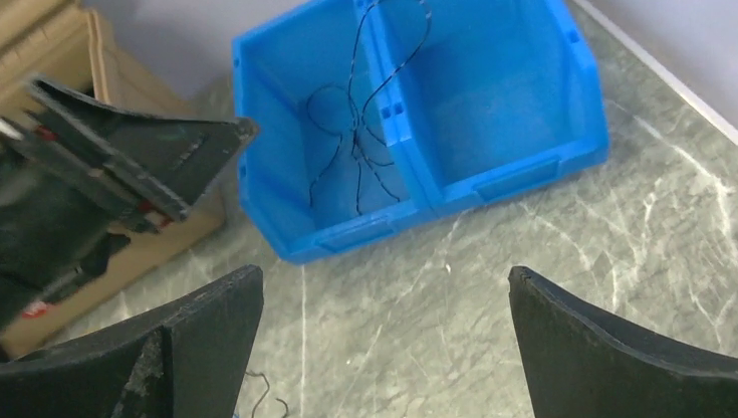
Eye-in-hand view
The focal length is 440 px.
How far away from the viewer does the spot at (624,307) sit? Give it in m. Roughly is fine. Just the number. 0.33
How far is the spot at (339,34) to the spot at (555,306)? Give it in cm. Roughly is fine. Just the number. 44
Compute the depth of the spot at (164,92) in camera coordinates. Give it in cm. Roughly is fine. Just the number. 56
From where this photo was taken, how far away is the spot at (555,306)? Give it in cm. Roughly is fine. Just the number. 10
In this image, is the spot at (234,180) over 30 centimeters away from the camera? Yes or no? Yes
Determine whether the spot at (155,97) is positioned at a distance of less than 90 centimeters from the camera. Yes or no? Yes
